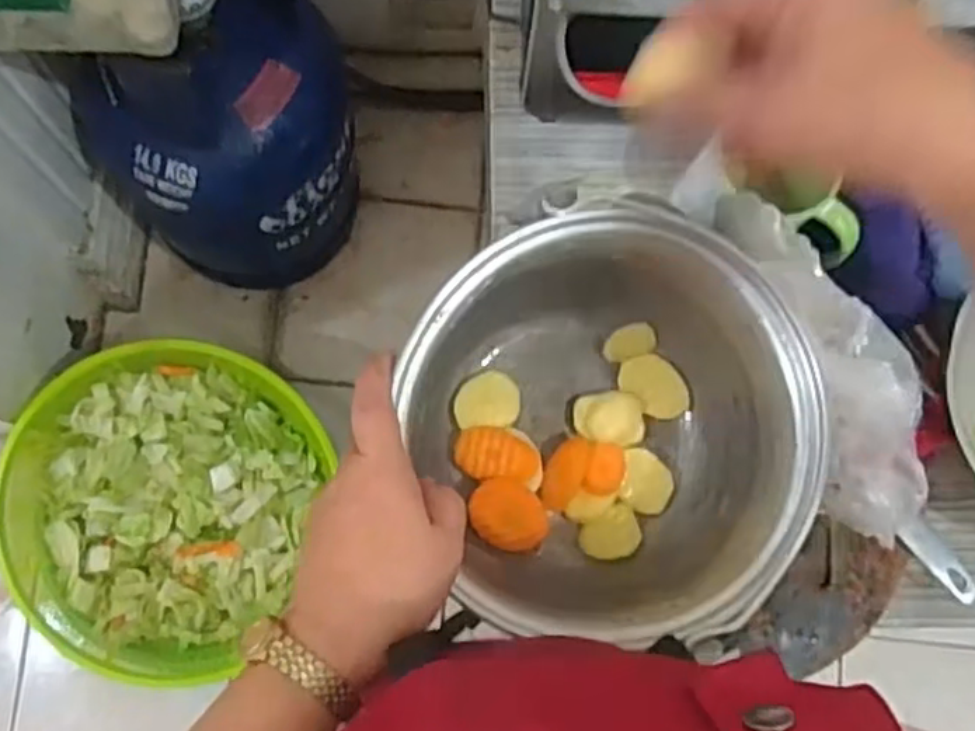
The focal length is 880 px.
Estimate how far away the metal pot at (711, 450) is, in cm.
50.5
